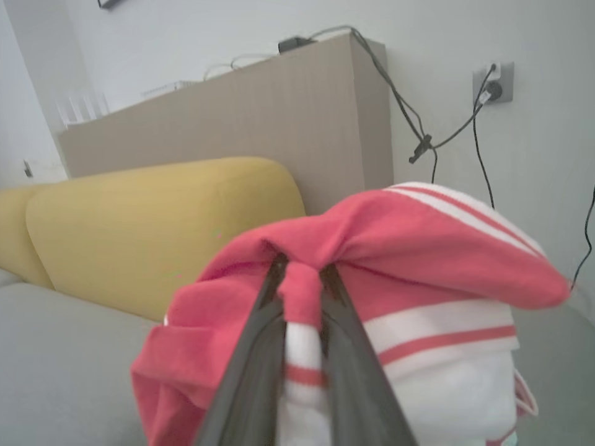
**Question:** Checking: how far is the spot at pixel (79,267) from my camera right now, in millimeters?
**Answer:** about 1037mm

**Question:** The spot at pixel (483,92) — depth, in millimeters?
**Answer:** about 763mm

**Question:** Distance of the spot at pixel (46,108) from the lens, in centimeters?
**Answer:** about 148.4cm

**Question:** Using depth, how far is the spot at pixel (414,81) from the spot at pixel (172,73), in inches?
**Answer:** about 38.3in

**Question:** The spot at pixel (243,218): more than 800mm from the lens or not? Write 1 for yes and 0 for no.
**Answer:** 0

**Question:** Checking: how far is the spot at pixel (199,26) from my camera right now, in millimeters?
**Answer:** about 1112mm

